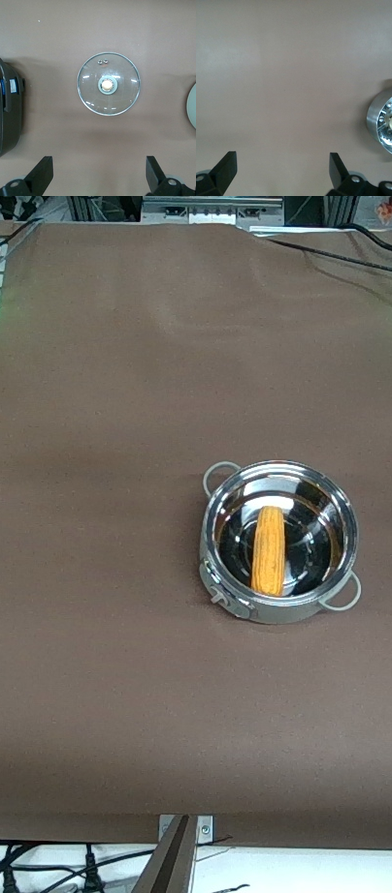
Looking at this wrist-camera photo, should the end effector go up or down to be pointed right at the lid at <108, 84>?
Answer:
up
What is the forward (approach-axis) distance from the jaw tips to the lid at <108, 84>? [inches] Number only.
Answer:
16.3
Need the left-right offset of the lid at <108, 84> wrt the fingertips. [inches]
Answer:
right by 0.2
